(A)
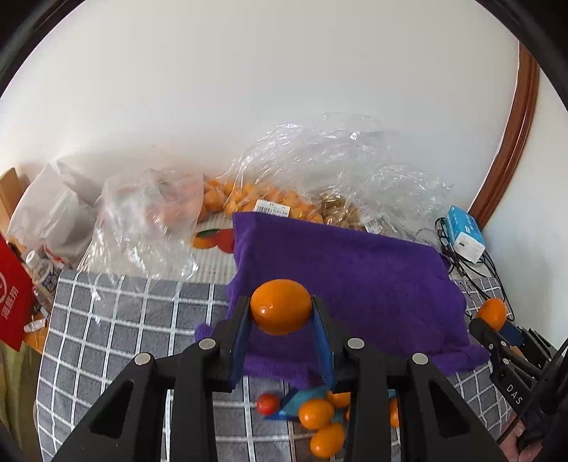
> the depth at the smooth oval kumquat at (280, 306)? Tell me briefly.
Estimated at 10.2cm.
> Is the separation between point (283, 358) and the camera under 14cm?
No
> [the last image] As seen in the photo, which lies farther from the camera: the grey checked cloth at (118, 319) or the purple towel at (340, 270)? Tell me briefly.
The purple towel lies farther out.
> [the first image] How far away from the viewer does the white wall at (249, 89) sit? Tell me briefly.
I'd say 30.0cm.
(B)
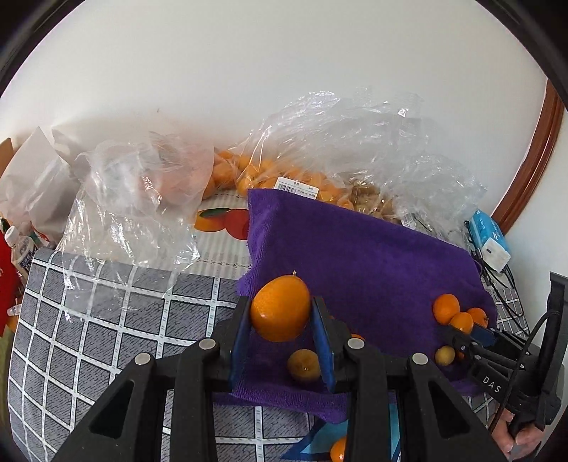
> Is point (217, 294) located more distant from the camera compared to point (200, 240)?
No
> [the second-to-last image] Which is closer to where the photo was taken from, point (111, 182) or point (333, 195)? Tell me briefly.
Point (111, 182) is in front.
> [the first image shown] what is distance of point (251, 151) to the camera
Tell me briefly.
33.5cm or so.
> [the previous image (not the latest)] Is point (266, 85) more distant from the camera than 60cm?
No
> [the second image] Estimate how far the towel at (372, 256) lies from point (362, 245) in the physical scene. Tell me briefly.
Around 2.0cm, point to point.
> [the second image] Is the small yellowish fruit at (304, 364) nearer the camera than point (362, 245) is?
Yes
